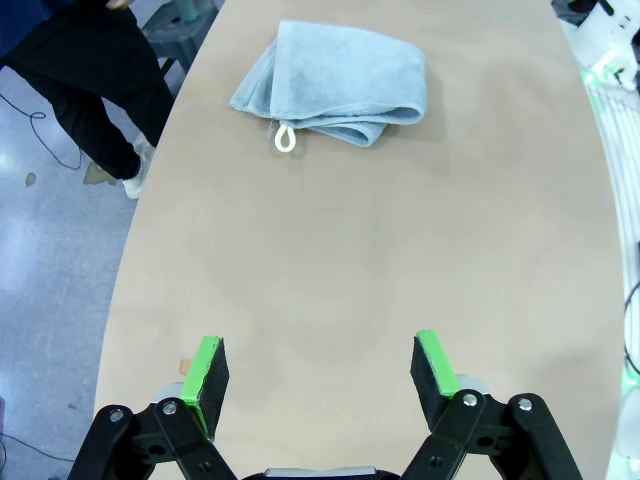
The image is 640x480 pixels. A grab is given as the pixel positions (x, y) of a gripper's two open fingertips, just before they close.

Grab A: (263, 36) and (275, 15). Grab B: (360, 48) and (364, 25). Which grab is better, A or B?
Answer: B

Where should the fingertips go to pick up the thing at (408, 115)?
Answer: [[265, 70], [289, 72]]

